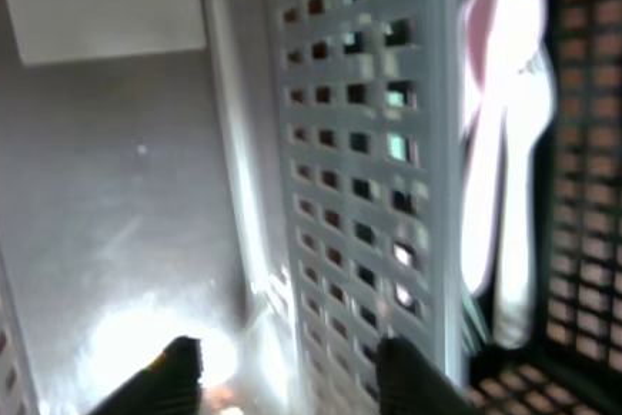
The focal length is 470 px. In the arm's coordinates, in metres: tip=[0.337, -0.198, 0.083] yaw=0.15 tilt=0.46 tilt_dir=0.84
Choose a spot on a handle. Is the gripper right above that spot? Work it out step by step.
Handle: at (512, 325)
Where the gripper would land: (196, 248)
Gap right in the image: about 0.153 m
Gap up in the image: about -0.050 m
Image right, in the arm's axes = (cos(yaw), sin(yaw)) = (cos(0.15), sin(0.15)) = (0.989, 0.149)
Image up, in the arm's axes = (-sin(yaw), cos(yaw)) = (-0.149, 0.989)
Move = gap right * image right + gap up * image up = 0.153 * (0.989, 0.149) + (-0.050) * (-0.149, 0.989) = (0.159, -0.027) m
Goal = tip + move = (0.337, -0.198) + (0.159, -0.027) = (0.496, -0.225) m
Distance to move = sqrt(0.159^2 + (-0.027)^2) = 0.161 m
Lined up (within 0.02 m)? 0.161 >= 0.02, so no
